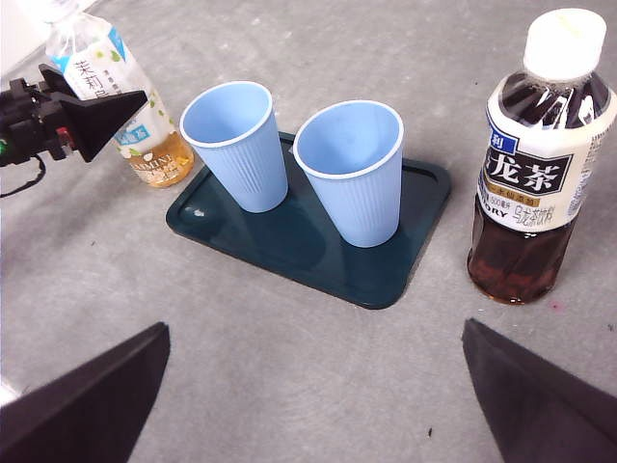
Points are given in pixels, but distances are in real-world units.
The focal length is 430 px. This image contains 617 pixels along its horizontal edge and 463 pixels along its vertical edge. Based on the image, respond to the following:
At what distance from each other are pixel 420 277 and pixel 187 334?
0.211 m

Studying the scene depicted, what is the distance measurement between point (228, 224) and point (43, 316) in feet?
0.671

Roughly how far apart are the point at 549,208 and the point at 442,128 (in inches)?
9.57

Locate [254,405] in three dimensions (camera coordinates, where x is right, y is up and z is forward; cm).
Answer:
(-4.8, -13.6, 33.8)

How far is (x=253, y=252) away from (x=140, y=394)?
31.6 cm

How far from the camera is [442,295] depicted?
355 mm

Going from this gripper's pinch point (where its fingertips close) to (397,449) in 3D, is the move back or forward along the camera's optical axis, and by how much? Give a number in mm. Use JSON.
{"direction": "forward", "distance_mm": 176}

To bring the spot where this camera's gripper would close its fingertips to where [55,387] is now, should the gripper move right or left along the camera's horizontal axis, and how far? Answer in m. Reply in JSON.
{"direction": "left", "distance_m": 0.052}

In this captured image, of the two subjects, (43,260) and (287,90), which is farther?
(287,90)

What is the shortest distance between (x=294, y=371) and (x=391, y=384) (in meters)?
0.077

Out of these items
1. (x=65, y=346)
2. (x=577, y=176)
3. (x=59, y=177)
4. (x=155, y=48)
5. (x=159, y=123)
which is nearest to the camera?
(x=577, y=176)

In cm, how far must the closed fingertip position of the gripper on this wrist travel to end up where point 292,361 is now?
24.2

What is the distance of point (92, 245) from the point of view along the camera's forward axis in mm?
482

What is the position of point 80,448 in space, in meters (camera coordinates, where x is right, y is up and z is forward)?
(-0.046, -0.042, 0.084)

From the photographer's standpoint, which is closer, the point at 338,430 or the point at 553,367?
the point at 553,367

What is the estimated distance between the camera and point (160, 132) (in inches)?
18.38

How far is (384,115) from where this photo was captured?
34.1 centimetres

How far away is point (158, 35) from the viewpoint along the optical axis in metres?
0.736

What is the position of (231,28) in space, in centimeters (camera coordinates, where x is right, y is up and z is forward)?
(-13.4, 32.0, 69.3)

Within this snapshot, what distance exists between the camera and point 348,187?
0.315m

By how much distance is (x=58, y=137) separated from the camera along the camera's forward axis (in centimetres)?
38.4

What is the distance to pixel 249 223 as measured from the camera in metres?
0.444

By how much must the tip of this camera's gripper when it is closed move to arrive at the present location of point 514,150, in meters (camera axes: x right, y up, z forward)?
(0.098, 0.069, 0.096)

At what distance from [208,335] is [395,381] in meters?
0.166

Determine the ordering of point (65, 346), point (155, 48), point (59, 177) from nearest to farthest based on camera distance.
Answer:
1. point (65, 346)
2. point (59, 177)
3. point (155, 48)

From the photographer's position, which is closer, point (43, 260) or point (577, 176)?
point (577, 176)

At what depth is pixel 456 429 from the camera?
11.72 inches
